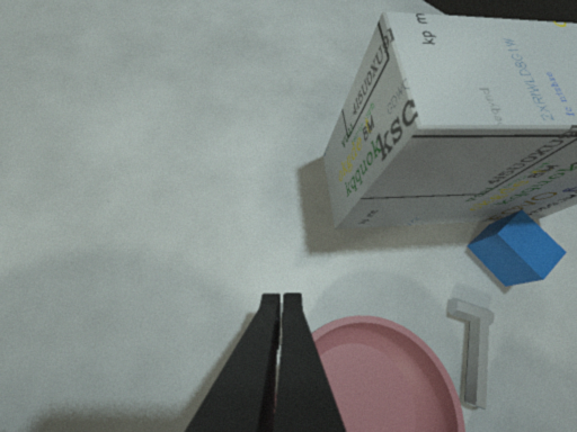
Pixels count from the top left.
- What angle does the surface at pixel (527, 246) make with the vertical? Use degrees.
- Around 90 deg.
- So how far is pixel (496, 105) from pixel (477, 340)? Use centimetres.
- Around 11.3 centimeters.
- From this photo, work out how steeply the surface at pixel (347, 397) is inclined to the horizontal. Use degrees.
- Around 0 deg.
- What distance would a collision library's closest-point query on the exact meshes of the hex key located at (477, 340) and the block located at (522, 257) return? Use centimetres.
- Around 2.1 centimeters.
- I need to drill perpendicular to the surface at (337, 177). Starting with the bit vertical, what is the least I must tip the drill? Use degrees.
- Around 90 deg.
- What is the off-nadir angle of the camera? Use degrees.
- Around 23 deg.
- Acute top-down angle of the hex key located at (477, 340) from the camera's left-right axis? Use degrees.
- Around 72 deg.
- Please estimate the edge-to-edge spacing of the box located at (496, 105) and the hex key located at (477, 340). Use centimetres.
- Around 4.2 centimeters.
